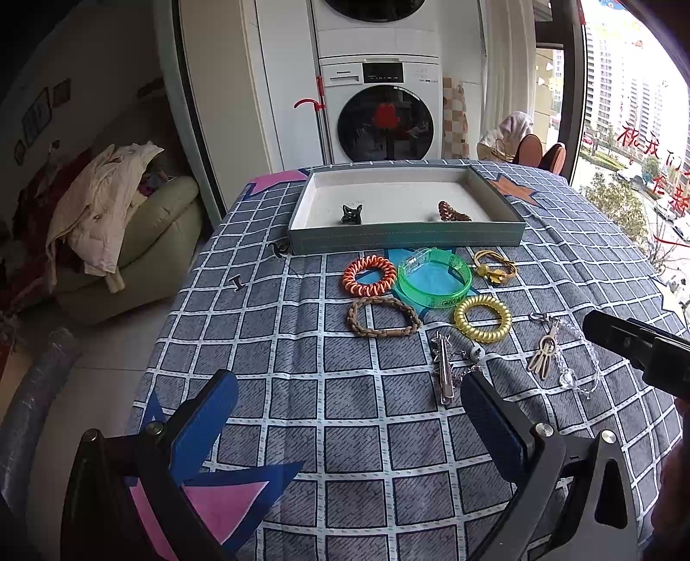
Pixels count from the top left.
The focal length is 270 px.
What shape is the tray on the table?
Rectangular
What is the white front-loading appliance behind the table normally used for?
Washing or drying clothes
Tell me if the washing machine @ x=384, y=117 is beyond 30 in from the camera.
Yes
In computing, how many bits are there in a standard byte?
Eight bits
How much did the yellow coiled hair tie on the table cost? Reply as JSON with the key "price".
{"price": "can't tell from the photo"}
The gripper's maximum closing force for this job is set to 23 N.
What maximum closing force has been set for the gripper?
The maximum closing force is set to 23 N.
